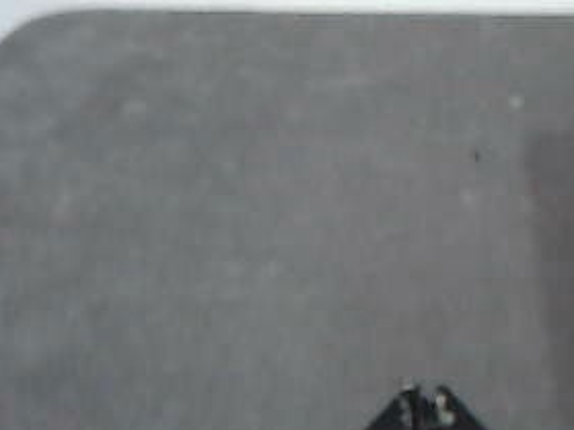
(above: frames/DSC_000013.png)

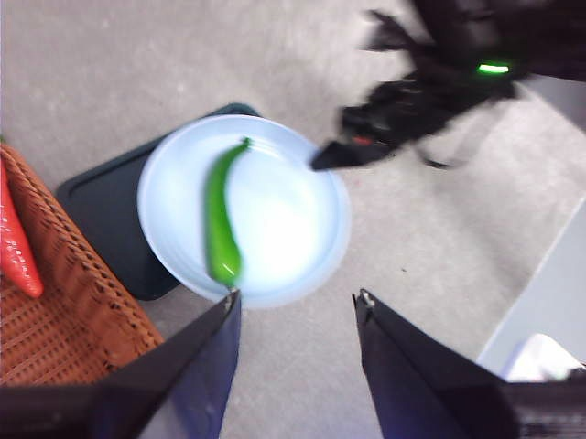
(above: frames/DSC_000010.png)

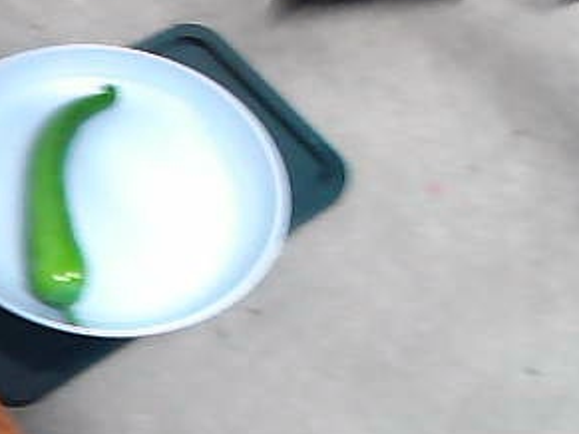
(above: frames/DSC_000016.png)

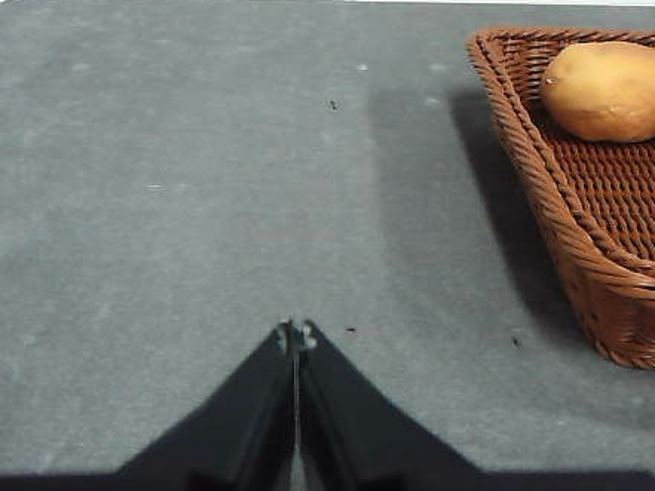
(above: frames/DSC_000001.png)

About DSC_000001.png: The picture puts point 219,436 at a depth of 9 cm.
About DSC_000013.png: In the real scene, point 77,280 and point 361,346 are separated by 13 cm, point to point.
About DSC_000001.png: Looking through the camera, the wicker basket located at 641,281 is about 25 cm away.
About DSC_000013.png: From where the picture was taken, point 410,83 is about 59 cm away.
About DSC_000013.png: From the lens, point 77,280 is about 40 cm away.
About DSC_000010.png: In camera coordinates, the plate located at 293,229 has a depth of 41 cm.
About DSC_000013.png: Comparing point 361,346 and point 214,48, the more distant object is point 214,48.
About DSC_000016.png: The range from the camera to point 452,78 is 64 cm.
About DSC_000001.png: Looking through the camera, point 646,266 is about 25 cm away.
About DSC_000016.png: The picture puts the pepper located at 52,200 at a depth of 48 cm.
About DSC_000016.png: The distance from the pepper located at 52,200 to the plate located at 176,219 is 7 cm.
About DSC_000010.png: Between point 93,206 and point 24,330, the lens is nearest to point 24,330.
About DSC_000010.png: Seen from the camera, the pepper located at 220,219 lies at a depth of 37 cm.
